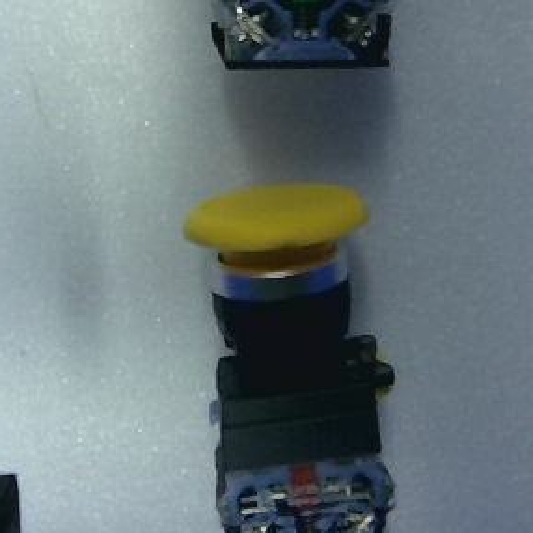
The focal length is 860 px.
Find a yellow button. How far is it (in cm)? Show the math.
Position in the image: (280, 222)
Endpoints: (184, 226), (368, 211)
Size in pixels = √((368 - 184)² + (226 - 211)²) = 185 px
Actual size ≈ 4.2 cm
Depth = focal length · actual size / size in pixels = 860 · 4.2 / 185 = 19.5 cm
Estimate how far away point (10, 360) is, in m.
0.210
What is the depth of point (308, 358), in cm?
18.4
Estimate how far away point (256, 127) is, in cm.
20.4
